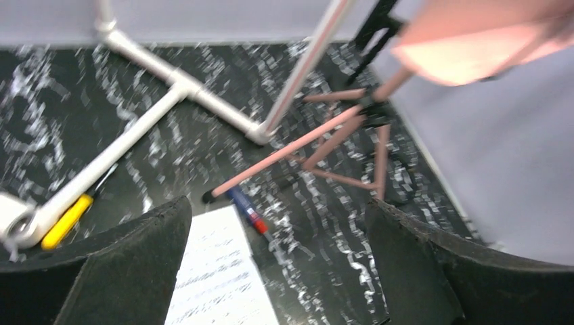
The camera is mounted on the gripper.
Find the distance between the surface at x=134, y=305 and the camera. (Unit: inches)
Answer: Approximately 3.6 in.
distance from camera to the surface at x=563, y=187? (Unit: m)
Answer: Approximately 0.627 m.
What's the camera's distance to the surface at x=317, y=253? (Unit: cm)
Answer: Approximately 56.9 cm.
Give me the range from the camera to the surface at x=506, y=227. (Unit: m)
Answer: Approximately 0.744 m.
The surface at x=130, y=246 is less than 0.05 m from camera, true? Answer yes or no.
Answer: No.
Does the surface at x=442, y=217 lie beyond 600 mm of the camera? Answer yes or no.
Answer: Yes.
